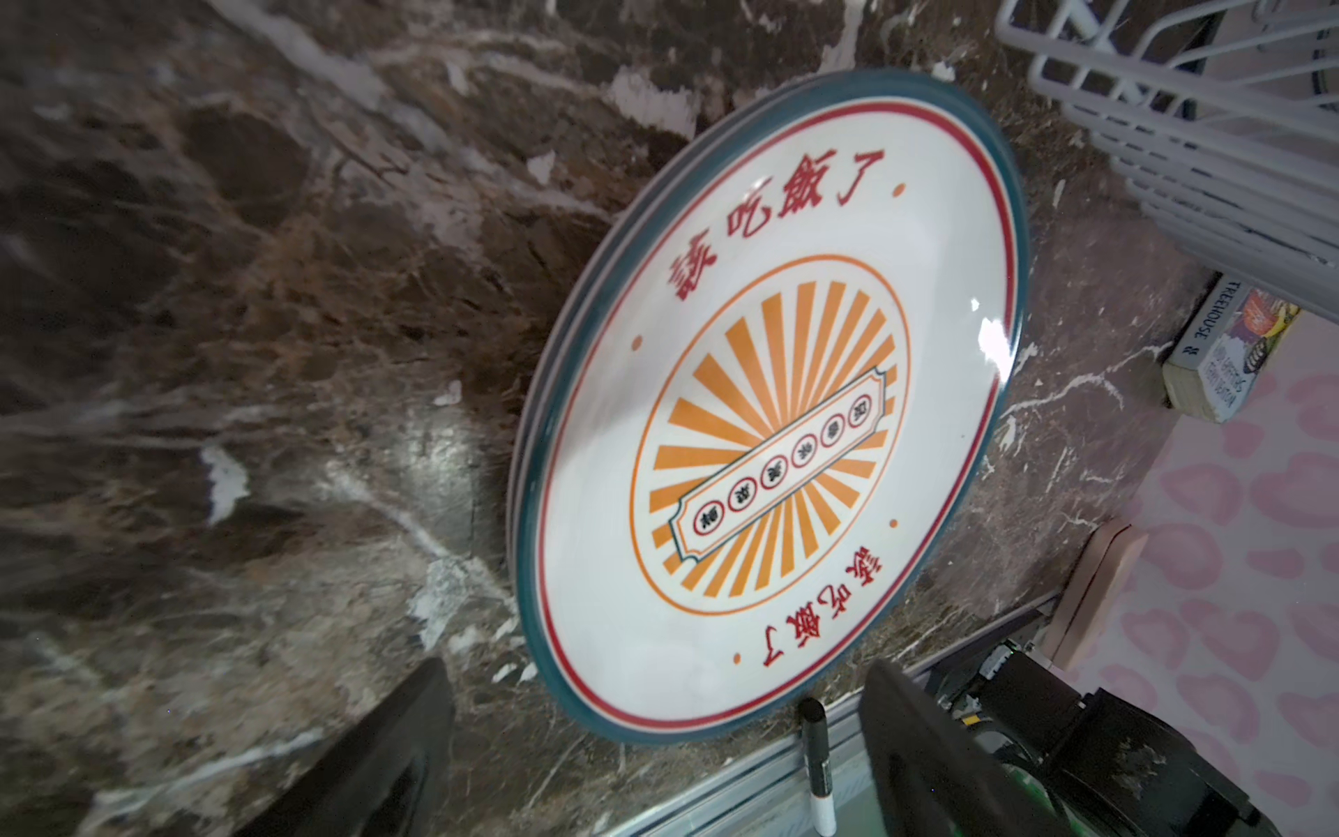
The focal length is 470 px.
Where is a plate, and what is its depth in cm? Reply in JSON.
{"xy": [778, 358], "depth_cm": 14.4}
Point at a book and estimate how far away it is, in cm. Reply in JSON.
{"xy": [1206, 376], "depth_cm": 38.6}
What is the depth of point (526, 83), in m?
0.095
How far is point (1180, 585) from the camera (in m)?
0.559
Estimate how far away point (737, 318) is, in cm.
13.0
